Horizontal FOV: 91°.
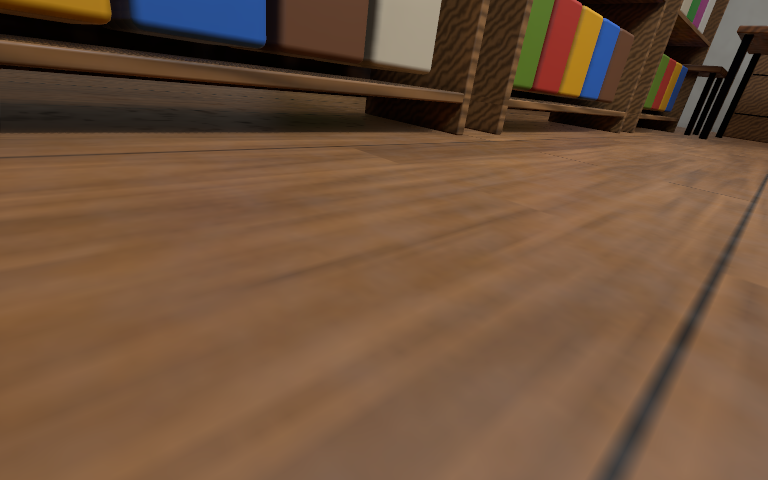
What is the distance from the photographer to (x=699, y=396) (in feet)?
0.58

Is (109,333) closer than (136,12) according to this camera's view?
Yes

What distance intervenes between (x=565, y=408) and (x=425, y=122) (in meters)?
0.99

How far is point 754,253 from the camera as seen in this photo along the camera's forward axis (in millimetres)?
386

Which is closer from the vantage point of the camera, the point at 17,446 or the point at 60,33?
the point at 17,446

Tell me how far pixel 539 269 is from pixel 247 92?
143.0cm

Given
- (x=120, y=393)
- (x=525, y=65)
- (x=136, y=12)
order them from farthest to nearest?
(x=525, y=65) → (x=136, y=12) → (x=120, y=393)

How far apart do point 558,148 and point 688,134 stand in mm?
2498

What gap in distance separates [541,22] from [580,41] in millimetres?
328

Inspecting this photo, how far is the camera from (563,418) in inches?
6.08

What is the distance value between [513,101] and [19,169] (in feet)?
3.67

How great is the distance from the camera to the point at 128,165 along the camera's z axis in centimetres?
39.7

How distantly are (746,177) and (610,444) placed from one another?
1.17 m

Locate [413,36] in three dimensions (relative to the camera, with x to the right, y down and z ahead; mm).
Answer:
(66, -452, 834)

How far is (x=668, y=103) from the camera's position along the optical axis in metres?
2.62

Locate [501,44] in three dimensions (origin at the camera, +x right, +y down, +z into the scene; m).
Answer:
(0.333, -0.554, 1.064)

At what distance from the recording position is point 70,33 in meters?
0.69

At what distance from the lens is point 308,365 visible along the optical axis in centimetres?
16.4

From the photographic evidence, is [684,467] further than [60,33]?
No

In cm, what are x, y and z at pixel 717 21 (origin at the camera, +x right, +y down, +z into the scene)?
(225.8, -148.0, 254.2)

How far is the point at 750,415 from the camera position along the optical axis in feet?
0.56

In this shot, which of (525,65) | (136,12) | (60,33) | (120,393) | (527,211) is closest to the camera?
(120,393)

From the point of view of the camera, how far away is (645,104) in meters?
2.24
